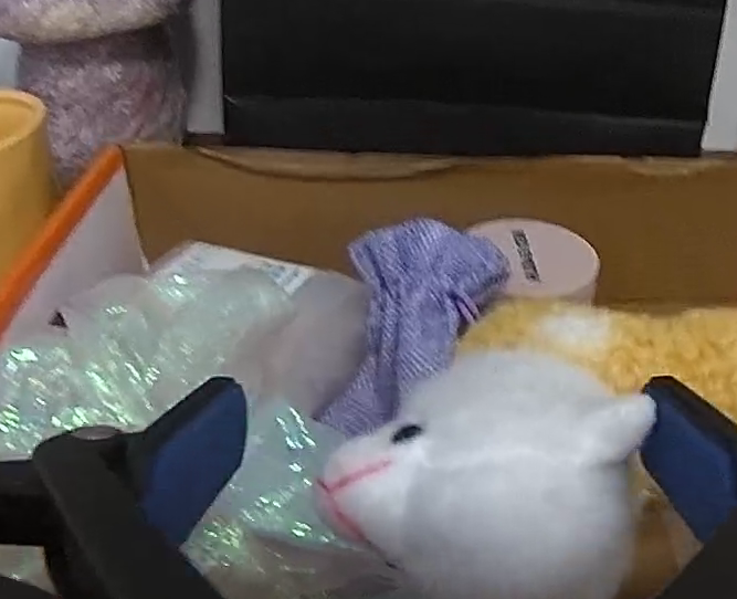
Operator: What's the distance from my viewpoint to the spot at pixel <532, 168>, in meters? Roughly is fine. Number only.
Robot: 0.33
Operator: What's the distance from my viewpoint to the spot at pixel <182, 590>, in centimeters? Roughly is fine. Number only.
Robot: 7
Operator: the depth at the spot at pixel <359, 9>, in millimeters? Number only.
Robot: 382
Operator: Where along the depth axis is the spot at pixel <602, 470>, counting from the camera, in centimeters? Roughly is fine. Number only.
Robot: 13
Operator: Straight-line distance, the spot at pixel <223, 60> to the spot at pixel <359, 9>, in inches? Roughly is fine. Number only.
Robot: 3
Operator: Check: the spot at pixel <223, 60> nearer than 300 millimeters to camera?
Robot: No
